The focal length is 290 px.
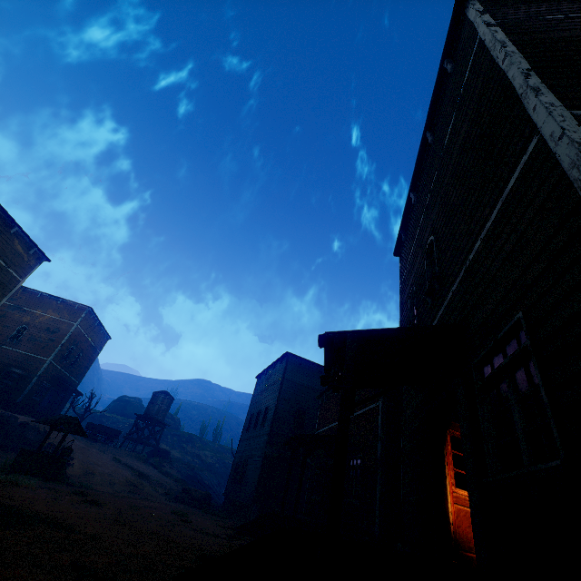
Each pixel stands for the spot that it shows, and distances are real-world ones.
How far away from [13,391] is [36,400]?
2.57 meters

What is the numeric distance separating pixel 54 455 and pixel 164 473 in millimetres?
20016

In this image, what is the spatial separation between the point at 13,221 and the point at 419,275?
73.9ft

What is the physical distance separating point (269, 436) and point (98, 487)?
9850mm

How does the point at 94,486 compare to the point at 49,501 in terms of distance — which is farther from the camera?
the point at 94,486

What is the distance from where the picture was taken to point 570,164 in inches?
106

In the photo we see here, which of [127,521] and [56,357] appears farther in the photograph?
[56,357]

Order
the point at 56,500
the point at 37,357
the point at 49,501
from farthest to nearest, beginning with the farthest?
the point at 37,357 → the point at 56,500 → the point at 49,501

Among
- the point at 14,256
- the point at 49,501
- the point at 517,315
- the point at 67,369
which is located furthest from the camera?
the point at 67,369

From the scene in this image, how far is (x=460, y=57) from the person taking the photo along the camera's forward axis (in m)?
6.68

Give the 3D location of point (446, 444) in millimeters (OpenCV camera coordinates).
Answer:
(2925, 2891, 5457)

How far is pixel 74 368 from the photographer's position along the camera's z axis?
32031mm

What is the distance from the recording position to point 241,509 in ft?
64.1

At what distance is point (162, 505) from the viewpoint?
13.6m

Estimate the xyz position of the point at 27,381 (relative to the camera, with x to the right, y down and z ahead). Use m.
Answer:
(-23.69, 8.22, 26.19)

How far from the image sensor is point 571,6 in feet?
18.1

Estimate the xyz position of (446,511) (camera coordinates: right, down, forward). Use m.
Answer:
(2.60, 3.69, 4.85)

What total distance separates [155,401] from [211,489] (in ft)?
39.0

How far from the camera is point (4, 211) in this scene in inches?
656

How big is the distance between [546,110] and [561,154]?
0.70 metres

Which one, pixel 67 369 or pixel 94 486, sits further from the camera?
pixel 67 369

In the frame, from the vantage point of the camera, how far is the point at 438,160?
7789 millimetres

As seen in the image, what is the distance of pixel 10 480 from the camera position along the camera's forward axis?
8250 millimetres
